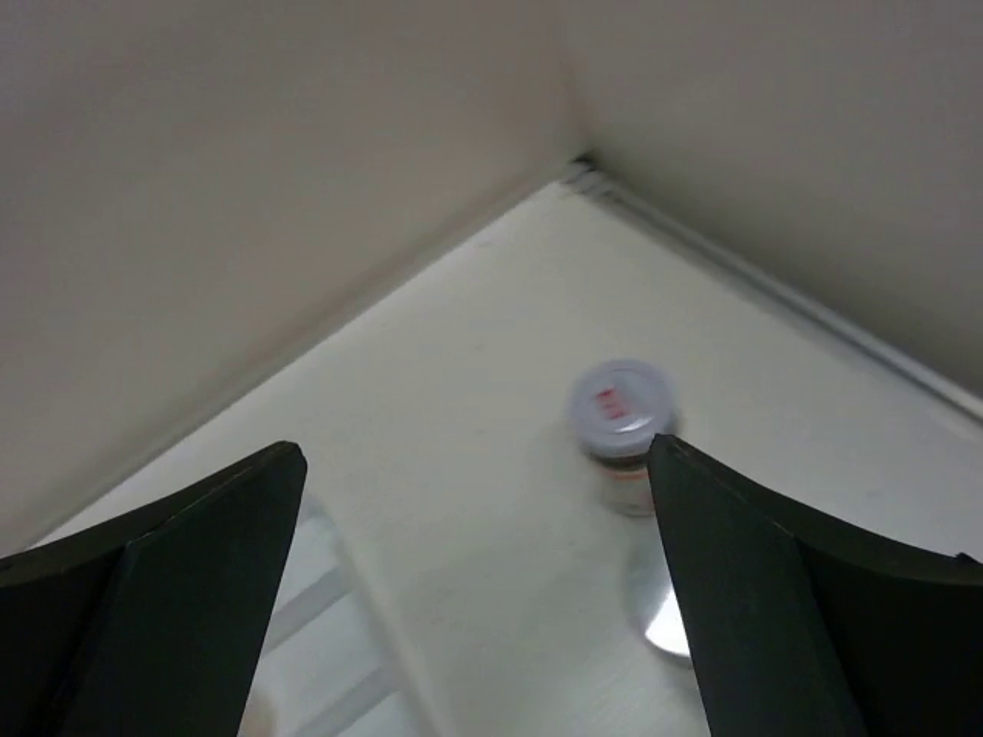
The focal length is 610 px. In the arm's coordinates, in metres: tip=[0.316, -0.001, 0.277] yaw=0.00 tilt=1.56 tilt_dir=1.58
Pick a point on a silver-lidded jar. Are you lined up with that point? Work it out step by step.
Silver-lidded jar: pixel (622, 403)
Where the gripper would land if lowered straight down: (651, 684)
Gap right in the picture ≈ 0.021 m, after correcting for the viewing angle (in raw pixels, the point is left of the landing spot)
Gap up in the picture ≈ 0.123 m
Picture right, in the arm's axes = (cos(yaw), sin(yaw)) = (cos(0.00), sin(0.00)) = (1.000, 0.000)
Picture up, in the arm's axes = (-sin(yaw), cos(yaw)) = (0.000, 1.000)
Move = gap right × picture right + gap up × picture up = 0.021 × (1.000, 0.000) + 0.123 × (0.000, 1.000) = (0.021, 0.123) m
New position = tip + move = (0.316, -0.001) + (0.021, 0.123) = (0.337, 0.122) m
Distance to move = √(0.021² + 0.123²) = 0.125 m
Lined up (within 0.02 m)? 0.125 ≥ 0.02, so no
